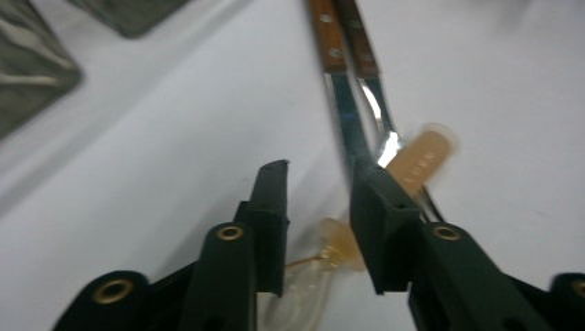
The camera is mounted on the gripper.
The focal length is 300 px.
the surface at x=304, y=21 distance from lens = 19.3 centimetres
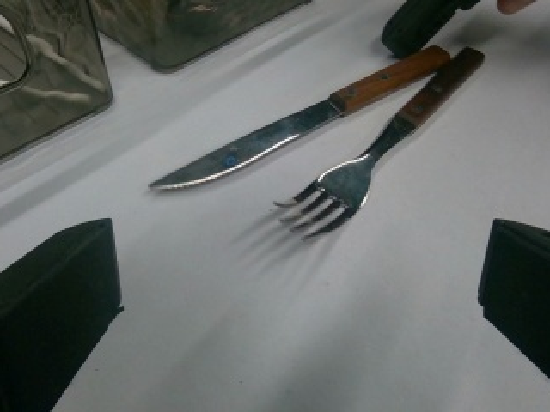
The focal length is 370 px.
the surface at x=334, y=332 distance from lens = 13.6 centimetres
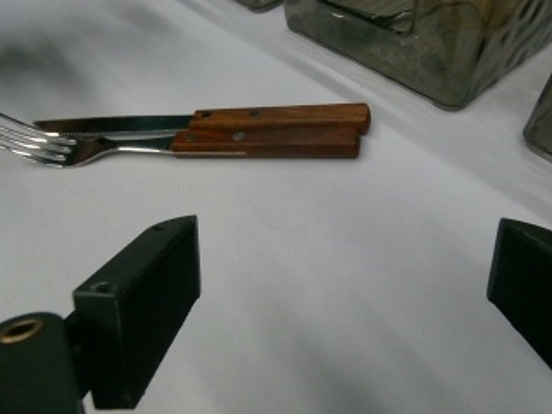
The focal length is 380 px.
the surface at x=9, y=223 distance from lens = 19.9 centimetres
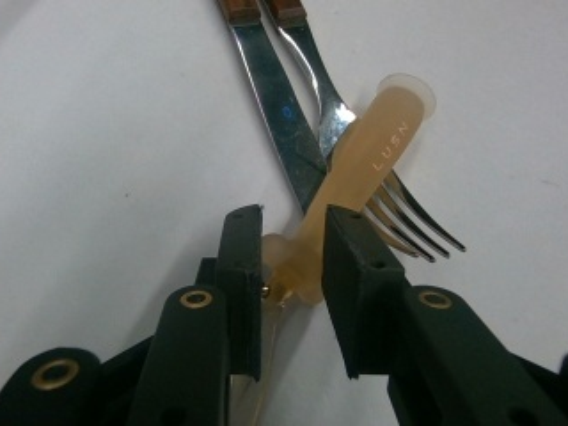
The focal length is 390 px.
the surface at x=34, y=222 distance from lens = 11.4 centimetres
